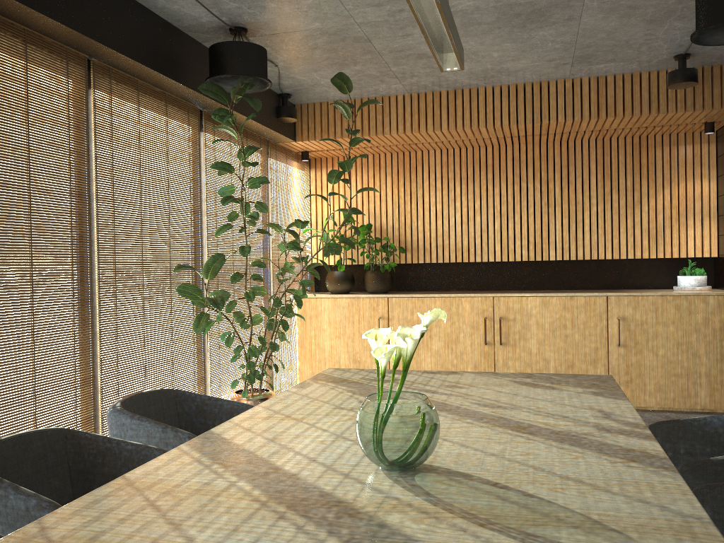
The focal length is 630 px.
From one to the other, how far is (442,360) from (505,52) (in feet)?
11.4

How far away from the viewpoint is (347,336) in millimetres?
7641

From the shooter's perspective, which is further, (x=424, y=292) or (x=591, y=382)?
(x=424, y=292)

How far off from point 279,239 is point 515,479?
562cm

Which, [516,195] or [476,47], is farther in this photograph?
[516,195]

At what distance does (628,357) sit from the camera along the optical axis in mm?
6803

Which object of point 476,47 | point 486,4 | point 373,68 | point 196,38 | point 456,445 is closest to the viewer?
point 456,445

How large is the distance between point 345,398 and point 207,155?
10.7 feet

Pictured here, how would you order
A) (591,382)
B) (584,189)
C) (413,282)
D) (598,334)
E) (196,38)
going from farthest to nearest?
(413,282) > (584,189) > (598,334) > (196,38) > (591,382)

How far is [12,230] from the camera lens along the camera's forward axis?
3.58 metres

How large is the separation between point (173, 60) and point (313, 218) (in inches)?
149

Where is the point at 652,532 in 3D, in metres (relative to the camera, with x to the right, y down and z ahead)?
(0.74, 0.67, 1.61)

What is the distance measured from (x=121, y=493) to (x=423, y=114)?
5.60m

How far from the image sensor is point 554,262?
7758mm

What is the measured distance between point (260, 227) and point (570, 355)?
12.1ft

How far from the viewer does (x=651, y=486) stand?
1.94 meters

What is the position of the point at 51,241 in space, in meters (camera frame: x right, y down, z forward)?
(-1.91, -0.19, 3.87)

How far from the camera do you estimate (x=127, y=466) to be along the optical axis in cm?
277

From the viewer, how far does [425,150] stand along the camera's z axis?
26.1 ft

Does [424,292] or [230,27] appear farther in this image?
[424,292]

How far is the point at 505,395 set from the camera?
329cm

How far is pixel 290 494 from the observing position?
6.33 ft

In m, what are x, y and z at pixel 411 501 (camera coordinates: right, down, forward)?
(0.14, 0.68, 1.85)
